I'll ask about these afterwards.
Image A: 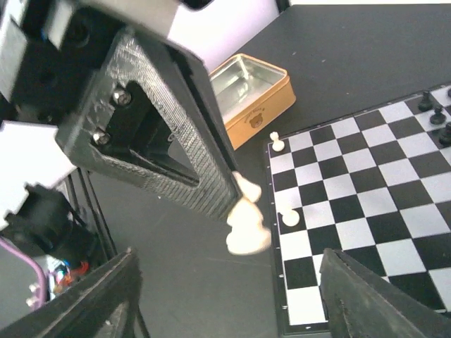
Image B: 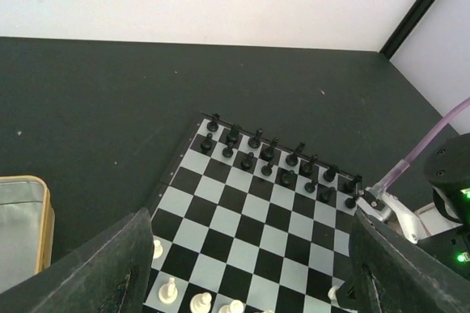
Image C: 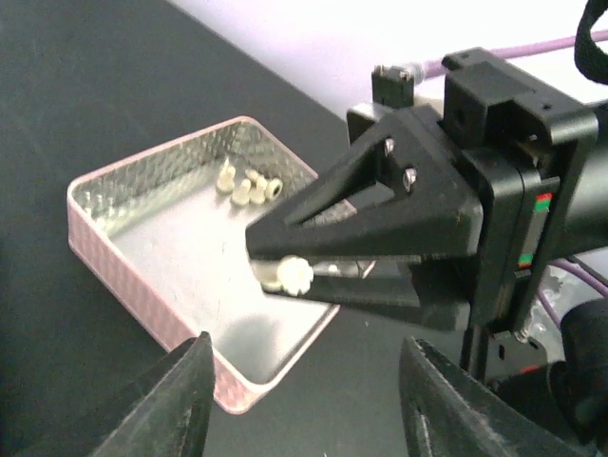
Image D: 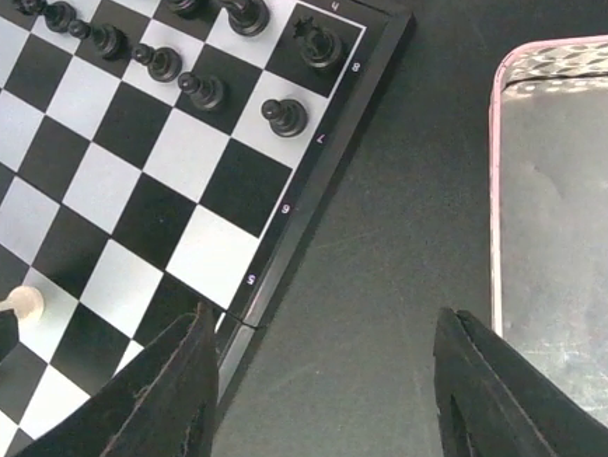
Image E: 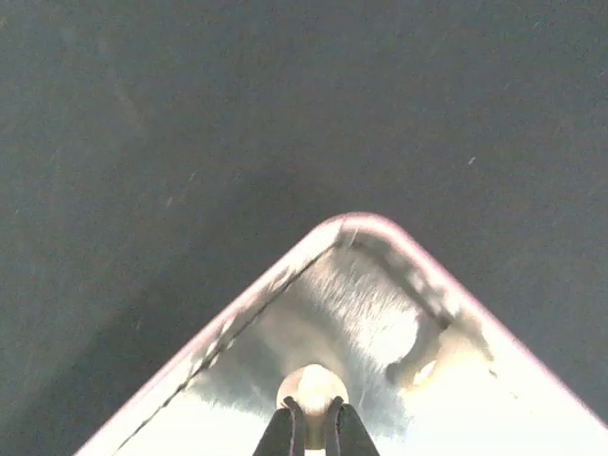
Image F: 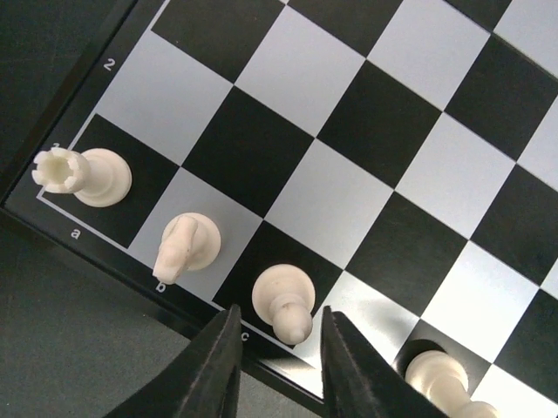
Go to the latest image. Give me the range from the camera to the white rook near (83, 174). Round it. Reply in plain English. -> I'd estimate 0.08 m.
